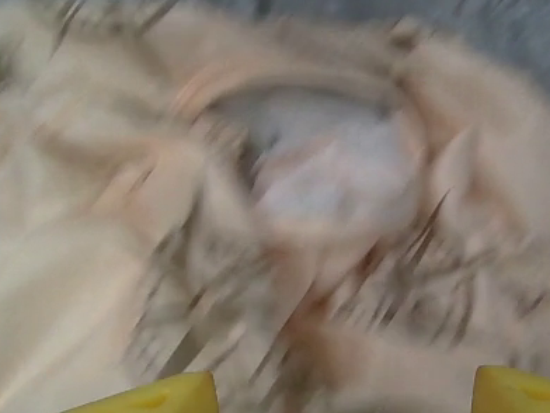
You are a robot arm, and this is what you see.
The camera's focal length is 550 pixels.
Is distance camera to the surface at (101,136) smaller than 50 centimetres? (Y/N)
Y

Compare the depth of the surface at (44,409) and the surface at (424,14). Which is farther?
the surface at (424,14)

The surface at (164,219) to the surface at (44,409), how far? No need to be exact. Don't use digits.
seven centimetres

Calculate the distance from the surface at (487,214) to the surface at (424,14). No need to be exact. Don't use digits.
fifteen centimetres

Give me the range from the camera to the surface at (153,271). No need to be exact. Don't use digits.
nineteen centimetres

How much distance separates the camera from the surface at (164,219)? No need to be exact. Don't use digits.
twenty centimetres

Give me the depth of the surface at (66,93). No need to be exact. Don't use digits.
twenty-two centimetres

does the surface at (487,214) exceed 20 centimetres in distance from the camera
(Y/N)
Y

